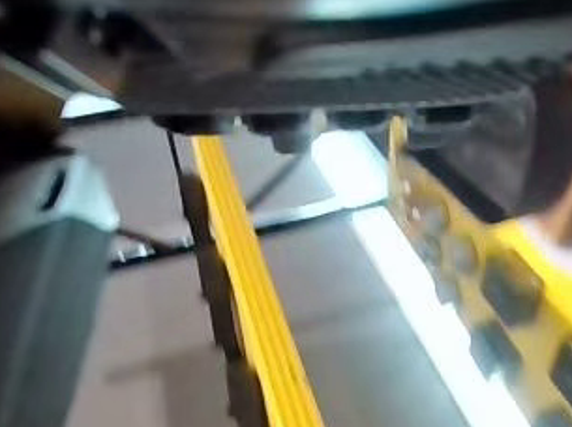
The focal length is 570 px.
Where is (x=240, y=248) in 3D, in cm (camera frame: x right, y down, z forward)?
(-6.5, 5.1, 81.2)

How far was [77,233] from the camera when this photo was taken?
7.5cm

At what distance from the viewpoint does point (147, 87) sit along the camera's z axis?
74 mm

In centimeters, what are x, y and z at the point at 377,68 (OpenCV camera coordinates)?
(1.0, -1.6, 6.4)

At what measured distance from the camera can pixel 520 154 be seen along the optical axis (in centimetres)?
40.7

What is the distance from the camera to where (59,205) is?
0.067 meters

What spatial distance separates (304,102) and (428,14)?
0.085ft

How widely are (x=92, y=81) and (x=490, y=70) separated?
0.154 ft

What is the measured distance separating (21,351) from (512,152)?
404mm

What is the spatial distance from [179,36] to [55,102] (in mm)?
18

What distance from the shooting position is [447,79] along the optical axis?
68 millimetres

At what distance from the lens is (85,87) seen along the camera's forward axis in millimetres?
69

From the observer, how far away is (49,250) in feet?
0.219

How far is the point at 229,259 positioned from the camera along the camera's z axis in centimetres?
79.8

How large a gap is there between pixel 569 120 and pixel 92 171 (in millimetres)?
363

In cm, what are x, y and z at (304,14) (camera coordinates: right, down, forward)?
(0.2, -1.8, 5.3)

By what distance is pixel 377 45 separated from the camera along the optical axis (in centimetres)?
5.8
